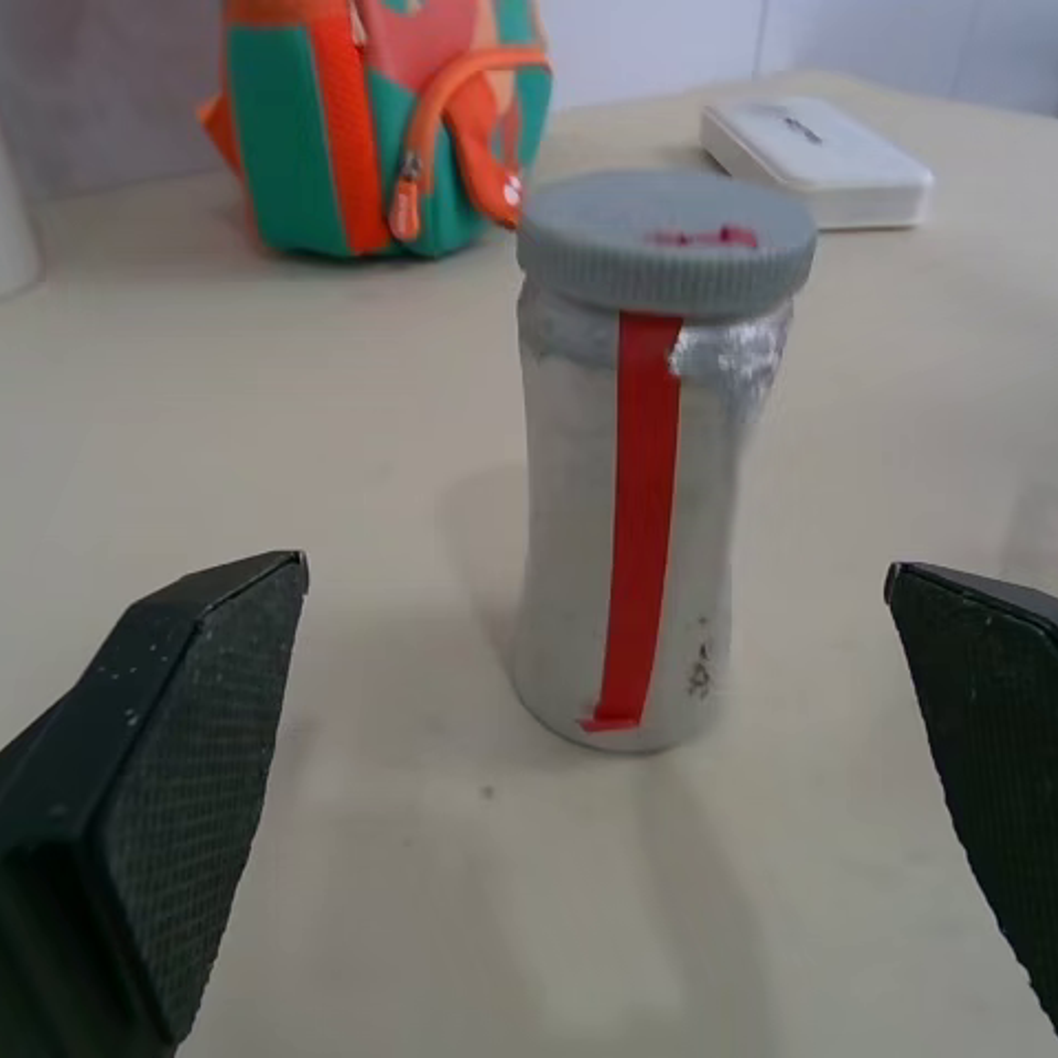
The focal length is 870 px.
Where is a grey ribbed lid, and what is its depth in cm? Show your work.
Pixel: (655, 241)
Edges: (521, 226), (811, 255)
Apparent size = sqrt((811 - 521)**2 + (255 - 226)**2) = 291 px
Real size ~ 4.6 cm
Distance from the camera = focal length * real size / apparent size = 870 * 4.6 / 291 = 13.8 cm
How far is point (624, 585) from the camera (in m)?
0.161
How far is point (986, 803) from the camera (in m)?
0.080
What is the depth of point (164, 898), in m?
0.065
